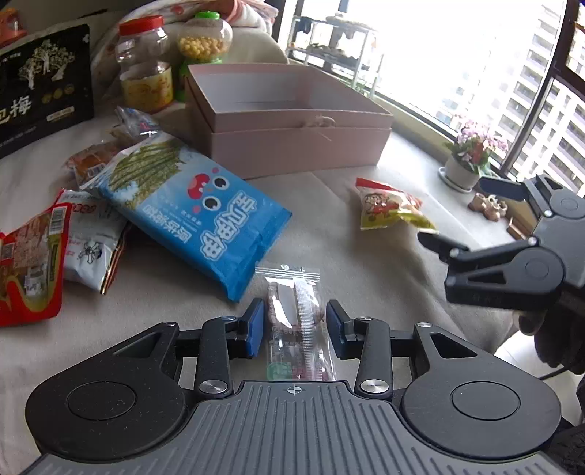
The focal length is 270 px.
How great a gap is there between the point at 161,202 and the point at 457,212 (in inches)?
64.04

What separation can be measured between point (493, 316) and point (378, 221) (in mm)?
140

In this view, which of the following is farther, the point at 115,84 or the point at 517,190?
the point at 115,84

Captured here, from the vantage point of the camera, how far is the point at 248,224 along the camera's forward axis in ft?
0.637

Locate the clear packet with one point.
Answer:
(294, 314)

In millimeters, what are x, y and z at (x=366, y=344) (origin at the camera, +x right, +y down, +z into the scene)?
(24, 33, 82)

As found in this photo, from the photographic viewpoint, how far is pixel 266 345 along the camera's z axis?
0.455 ft

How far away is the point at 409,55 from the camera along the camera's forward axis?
1.905 meters

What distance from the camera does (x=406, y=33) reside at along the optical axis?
179.6cm

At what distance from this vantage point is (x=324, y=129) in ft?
0.797

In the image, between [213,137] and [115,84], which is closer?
[213,137]

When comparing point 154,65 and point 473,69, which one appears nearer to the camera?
point 154,65

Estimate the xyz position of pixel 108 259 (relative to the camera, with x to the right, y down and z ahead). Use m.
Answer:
(-0.122, 0.012, 0.150)

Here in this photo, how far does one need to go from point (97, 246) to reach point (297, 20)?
284.0 cm

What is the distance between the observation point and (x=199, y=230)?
0.173m

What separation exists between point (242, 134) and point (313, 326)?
0.523ft

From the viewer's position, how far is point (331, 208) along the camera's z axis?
24.4 centimetres

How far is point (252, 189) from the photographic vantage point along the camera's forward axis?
0.213 meters
